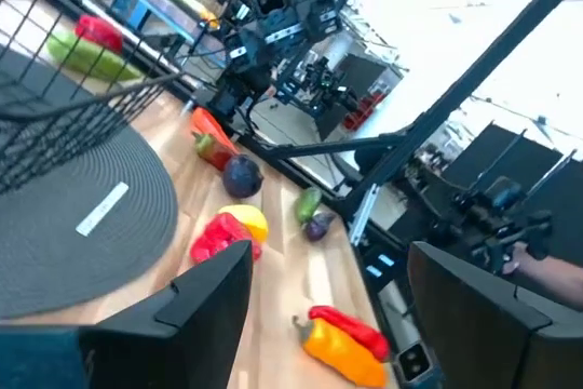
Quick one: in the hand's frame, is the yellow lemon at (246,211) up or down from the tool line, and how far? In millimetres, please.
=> 104 down
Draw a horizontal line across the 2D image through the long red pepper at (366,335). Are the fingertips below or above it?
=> above
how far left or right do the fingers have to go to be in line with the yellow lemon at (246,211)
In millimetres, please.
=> 82 left
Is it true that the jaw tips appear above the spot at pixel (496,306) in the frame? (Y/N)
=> Y
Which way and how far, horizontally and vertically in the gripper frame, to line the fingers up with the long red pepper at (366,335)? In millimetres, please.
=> 62 right, then 243 down
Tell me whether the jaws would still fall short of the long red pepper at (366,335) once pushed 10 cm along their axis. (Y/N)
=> Y
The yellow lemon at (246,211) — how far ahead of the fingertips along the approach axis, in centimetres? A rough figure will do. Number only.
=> 29
